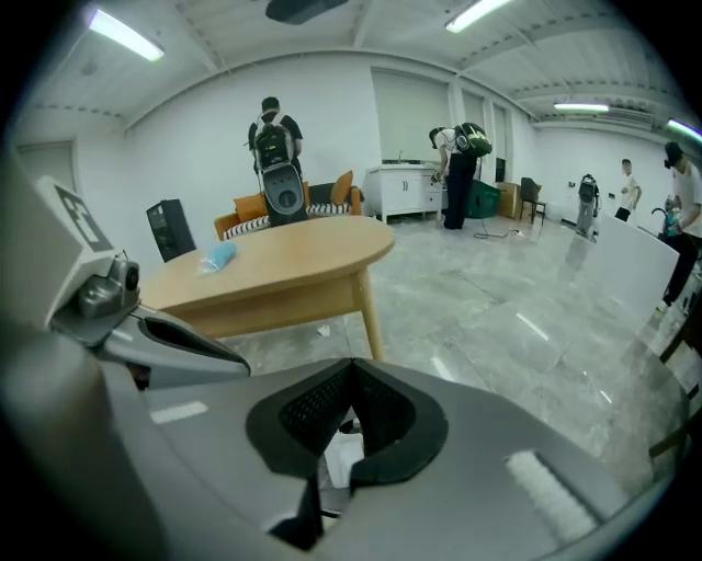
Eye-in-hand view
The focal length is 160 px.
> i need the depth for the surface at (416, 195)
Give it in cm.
201.4 centimeters
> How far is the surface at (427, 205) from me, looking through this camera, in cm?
211.1 centimeters
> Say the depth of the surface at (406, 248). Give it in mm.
1429 millimeters
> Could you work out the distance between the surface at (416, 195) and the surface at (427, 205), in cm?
23.3 centimeters
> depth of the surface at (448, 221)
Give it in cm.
182.9 centimeters
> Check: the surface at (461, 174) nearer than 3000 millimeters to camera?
yes
